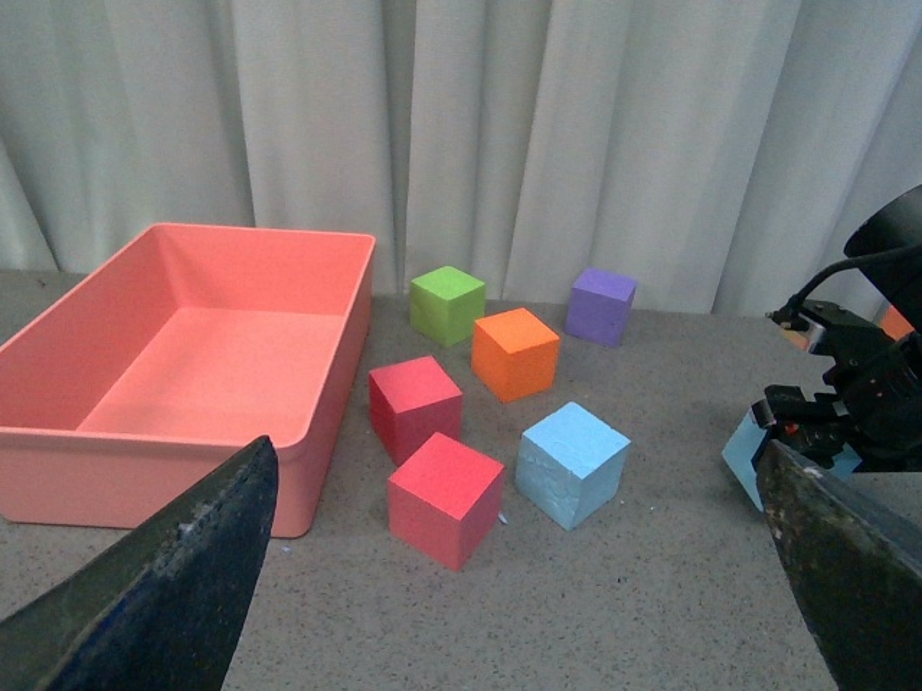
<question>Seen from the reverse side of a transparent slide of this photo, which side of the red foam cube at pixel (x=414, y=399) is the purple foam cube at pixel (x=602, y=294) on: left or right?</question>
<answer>Left.</answer>
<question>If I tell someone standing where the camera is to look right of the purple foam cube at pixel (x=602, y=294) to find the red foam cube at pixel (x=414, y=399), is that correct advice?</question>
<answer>No.</answer>
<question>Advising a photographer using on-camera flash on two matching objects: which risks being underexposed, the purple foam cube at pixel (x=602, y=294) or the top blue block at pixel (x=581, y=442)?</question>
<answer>The purple foam cube.</answer>
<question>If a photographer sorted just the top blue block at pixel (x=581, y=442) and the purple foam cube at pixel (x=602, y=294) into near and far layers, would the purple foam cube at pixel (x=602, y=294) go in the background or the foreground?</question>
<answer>The background.</answer>
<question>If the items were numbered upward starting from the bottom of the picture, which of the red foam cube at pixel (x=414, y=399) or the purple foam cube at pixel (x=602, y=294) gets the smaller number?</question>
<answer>The red foam cube.</answer>
